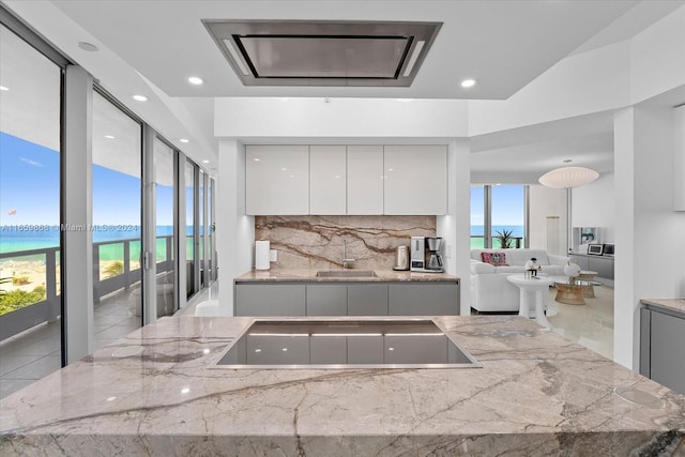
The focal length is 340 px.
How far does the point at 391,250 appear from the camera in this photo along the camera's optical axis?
3.92m

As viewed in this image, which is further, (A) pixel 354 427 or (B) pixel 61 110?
(B) pixel 61 110

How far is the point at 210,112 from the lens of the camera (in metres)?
4.22

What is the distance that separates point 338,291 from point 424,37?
2395mm

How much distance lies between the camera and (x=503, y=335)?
1.52 meters

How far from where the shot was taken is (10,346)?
6.64 ft

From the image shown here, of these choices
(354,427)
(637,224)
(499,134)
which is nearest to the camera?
(354,427)

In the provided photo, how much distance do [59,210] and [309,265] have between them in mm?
2256

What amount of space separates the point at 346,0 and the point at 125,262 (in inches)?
142

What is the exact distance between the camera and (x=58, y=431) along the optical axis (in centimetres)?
83

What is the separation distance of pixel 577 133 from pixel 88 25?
3798 millimetres

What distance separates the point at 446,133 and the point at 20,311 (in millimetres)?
3506

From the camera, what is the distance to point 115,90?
2660mm

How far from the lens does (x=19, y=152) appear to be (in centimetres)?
207

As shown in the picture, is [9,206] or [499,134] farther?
[499,134]

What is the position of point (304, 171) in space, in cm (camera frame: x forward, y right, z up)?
(357, -39, 59)

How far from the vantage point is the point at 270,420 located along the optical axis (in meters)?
0.86

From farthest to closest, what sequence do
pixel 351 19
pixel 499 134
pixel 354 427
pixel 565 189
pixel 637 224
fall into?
pixel 565 189 > pixel 499 134 > pixel 637 224 > pixel 351 19 > pixel 354 427

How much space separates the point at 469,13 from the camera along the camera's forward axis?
3.86 ft

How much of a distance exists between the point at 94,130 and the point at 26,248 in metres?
1.30

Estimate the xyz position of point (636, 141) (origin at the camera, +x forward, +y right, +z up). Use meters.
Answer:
(2.49, 2.13, 0.63)

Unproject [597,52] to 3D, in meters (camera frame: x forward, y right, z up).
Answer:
(2.61, 1.94, 1.33)
